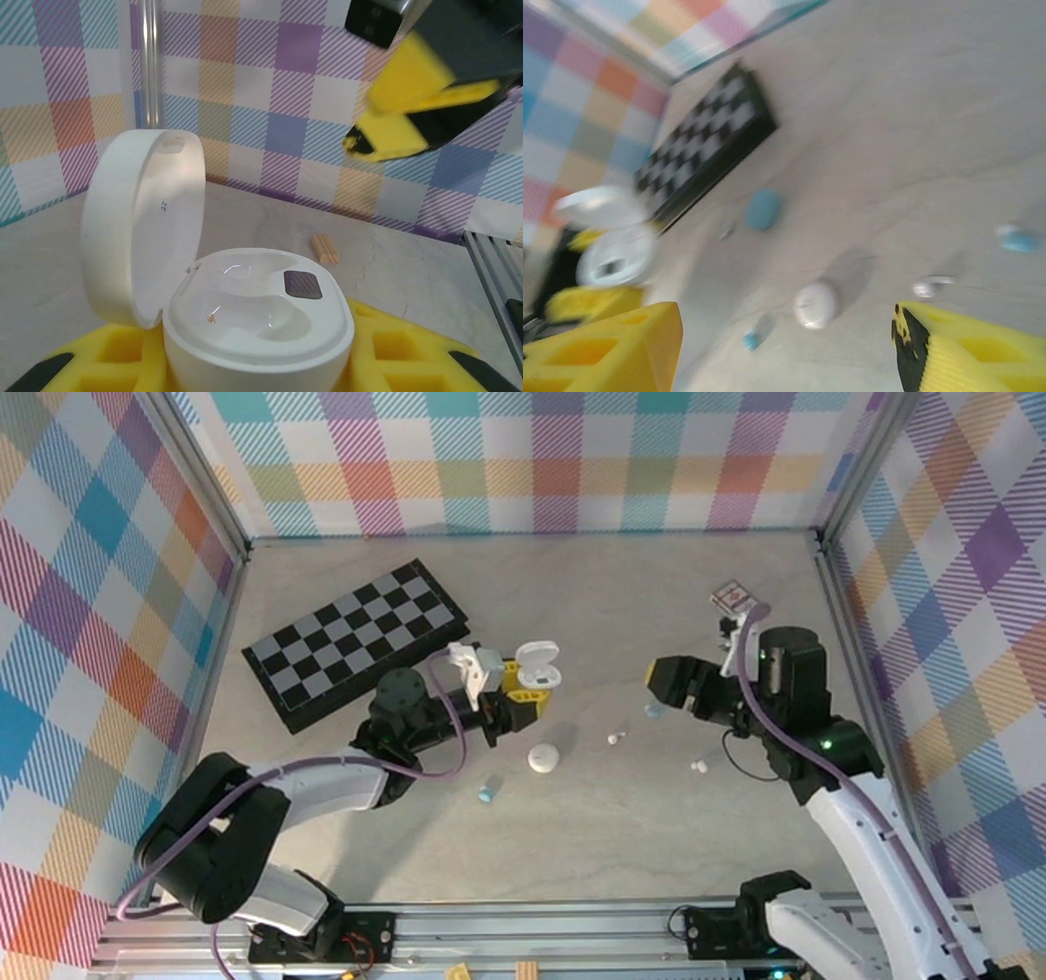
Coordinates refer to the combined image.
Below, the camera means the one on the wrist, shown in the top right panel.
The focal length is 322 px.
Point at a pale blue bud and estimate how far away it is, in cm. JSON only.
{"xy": [1017, 239], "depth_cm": 26.5}
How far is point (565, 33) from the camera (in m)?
0.74
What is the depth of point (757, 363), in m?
0.40
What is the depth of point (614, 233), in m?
0.22
